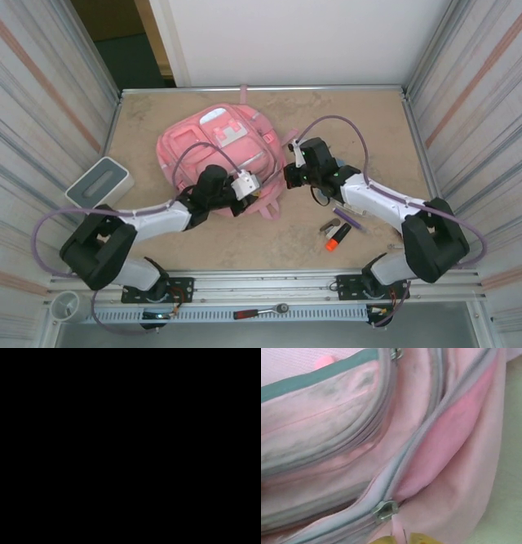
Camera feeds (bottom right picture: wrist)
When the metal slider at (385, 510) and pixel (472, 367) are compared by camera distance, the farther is pixel (472, 367).
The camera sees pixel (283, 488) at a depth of 6.5 inches.
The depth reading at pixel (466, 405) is 5.8 inches.
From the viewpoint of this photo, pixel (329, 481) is 6.1 inches away.
